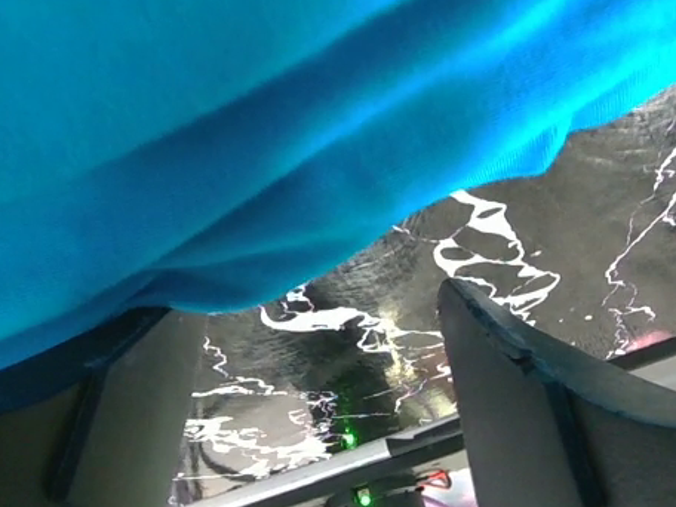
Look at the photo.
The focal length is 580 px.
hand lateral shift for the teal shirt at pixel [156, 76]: 21 millimeters left
